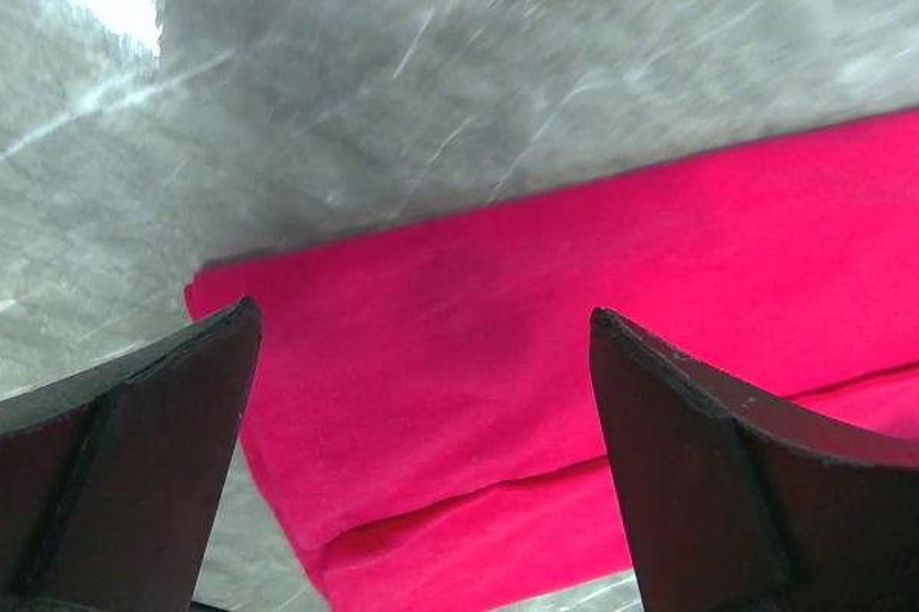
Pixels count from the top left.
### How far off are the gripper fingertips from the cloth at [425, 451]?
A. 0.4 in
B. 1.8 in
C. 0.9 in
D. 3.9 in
D

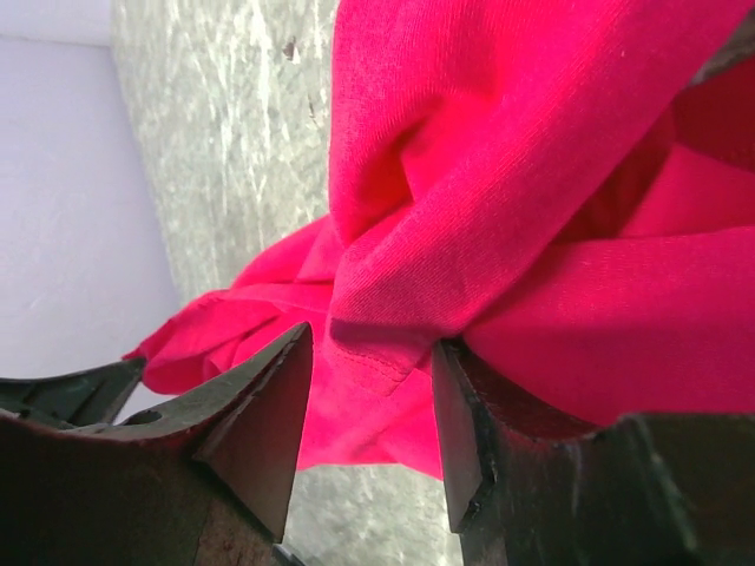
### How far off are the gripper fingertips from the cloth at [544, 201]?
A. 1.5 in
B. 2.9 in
B

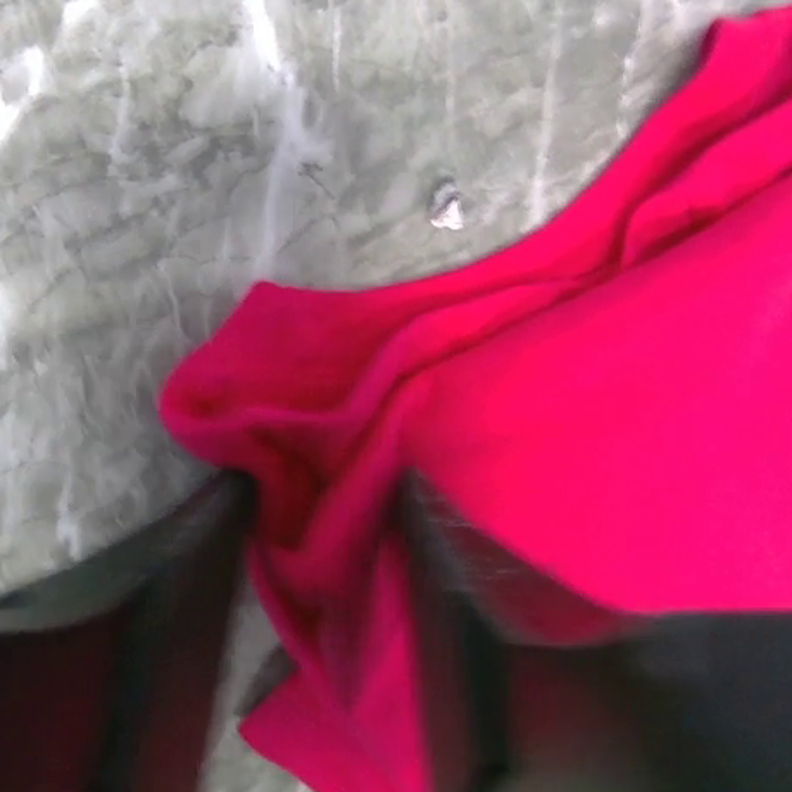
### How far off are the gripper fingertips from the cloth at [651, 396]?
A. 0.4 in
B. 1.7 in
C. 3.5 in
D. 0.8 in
C

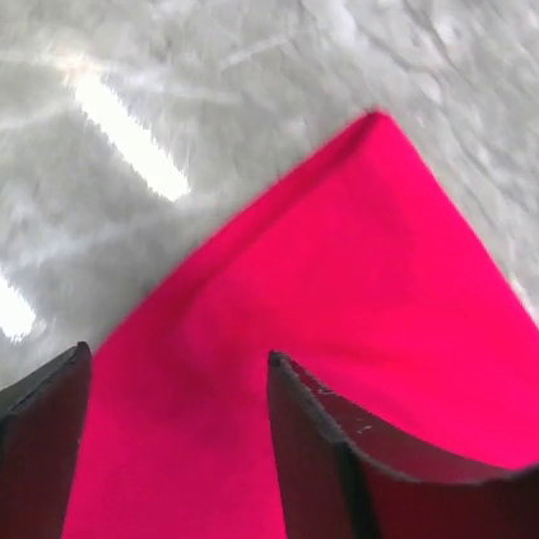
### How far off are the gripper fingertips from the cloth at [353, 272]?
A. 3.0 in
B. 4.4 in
B

